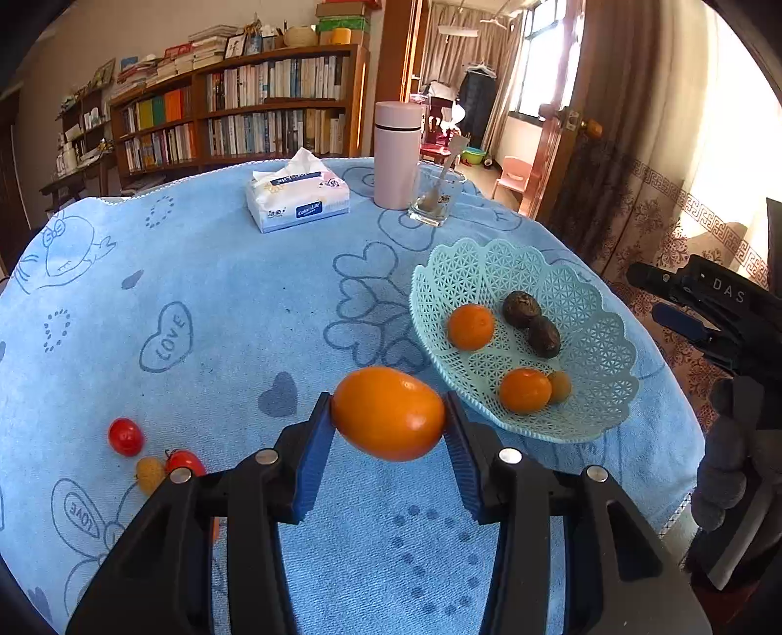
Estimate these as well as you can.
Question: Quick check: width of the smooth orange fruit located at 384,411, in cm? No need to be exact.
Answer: 4 cm.

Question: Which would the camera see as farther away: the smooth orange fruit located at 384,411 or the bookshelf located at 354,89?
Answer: The bookshelf.

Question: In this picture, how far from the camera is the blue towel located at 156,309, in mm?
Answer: 236 mm.

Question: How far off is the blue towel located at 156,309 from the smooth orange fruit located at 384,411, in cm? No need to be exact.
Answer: 27 cm.

